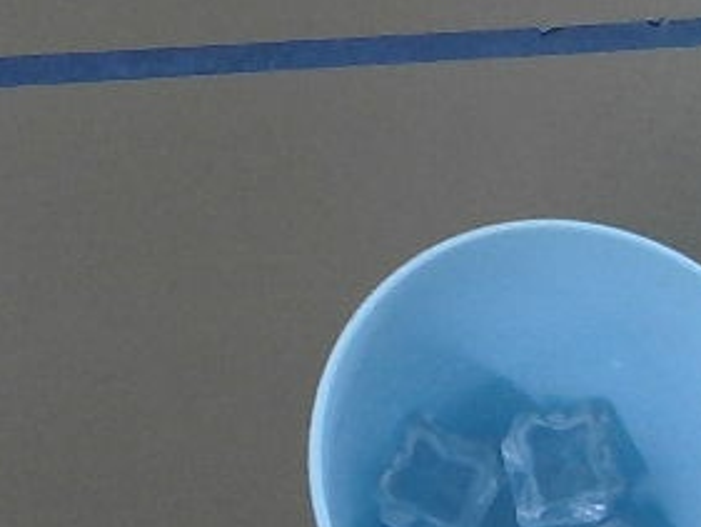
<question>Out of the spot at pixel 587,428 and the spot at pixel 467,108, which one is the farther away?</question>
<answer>spot at pixel 467,108</answer>
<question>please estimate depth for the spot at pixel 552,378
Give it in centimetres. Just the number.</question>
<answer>21.8</answer>
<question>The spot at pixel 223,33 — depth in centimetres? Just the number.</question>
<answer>30.9</answer>
